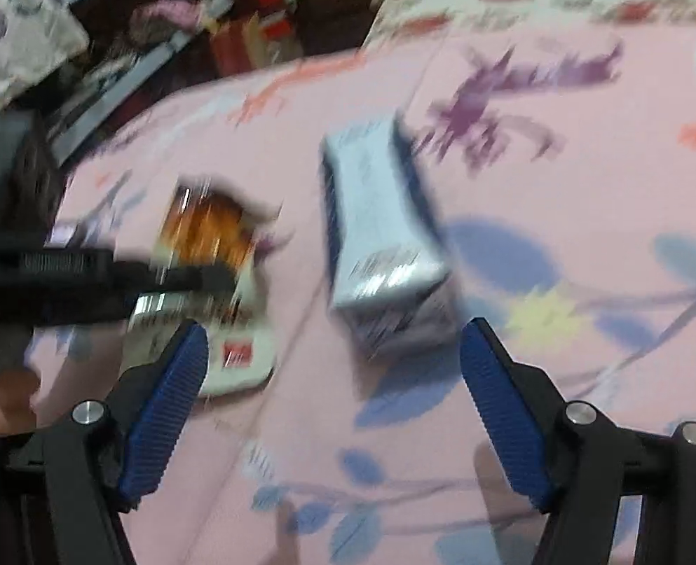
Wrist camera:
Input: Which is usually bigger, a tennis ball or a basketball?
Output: A basketball
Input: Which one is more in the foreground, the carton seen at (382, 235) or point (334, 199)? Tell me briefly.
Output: Going with the carton seen at (382, 235).
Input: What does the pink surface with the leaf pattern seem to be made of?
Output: It seems to be made of printed fabric.
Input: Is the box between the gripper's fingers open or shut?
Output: It looks shut
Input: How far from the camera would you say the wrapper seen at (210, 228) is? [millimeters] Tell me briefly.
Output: About 237 mm.
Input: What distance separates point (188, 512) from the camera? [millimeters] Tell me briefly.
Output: 167 mm.
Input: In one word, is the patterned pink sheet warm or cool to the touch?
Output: Unknown
